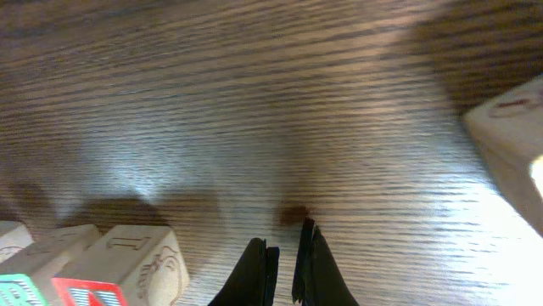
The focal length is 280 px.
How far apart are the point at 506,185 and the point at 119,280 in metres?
0.112

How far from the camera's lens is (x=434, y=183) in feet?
0.257

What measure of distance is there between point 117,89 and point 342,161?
0.261ft

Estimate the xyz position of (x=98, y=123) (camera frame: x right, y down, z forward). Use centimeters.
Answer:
(-6.4, -1.1, 10.3)

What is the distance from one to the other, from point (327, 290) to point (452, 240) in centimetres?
5.1

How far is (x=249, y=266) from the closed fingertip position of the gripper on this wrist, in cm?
2.7

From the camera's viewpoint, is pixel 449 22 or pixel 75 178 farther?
pixel 75 178

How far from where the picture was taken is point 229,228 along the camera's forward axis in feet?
0.344

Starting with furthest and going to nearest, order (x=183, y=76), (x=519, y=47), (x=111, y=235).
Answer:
(x=111, y=235), (x=183, y=76), (x=519, y=47)

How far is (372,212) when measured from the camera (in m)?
0.087

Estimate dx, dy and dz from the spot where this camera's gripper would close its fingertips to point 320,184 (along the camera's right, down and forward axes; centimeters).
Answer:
(1.7, -2.5, -0.7)

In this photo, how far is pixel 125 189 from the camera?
0.112 metres

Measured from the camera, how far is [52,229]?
13.6 cm

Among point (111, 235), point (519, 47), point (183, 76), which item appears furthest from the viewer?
point (111, 235)

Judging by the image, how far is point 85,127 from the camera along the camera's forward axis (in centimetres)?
10.6

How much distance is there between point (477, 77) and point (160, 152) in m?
0.098

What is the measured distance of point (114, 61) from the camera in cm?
9.1

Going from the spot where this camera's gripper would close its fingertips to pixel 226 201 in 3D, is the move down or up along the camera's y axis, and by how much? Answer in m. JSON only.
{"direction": "up", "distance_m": 0.017}

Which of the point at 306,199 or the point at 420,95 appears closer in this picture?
the point at 420,95

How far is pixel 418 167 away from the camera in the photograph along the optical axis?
3.07 inches

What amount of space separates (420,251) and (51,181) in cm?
15.2

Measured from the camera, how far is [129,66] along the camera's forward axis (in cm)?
9.1

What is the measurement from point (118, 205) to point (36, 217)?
0.185 ft

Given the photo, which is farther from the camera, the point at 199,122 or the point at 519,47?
the point at 199,122

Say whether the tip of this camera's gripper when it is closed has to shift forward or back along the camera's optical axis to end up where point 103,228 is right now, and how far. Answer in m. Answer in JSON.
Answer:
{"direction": "forward", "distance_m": 0.030}

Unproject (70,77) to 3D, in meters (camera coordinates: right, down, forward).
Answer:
(-0.072, -0.027, 0.099)

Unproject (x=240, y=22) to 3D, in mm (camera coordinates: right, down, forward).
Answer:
(-8, -36, 76)
